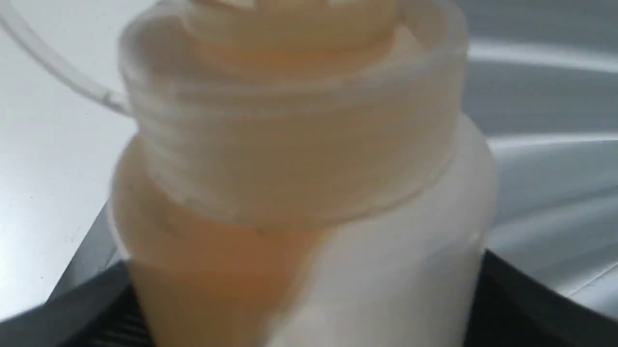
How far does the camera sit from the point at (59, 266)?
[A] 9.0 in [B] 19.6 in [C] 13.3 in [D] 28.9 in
B
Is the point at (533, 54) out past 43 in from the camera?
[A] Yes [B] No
B
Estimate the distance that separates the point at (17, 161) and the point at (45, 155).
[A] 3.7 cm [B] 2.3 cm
B
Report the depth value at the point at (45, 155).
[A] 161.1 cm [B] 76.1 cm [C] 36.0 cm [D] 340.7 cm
C
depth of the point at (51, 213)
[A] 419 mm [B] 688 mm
A
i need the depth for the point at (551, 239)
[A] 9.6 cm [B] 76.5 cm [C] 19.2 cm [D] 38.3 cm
B
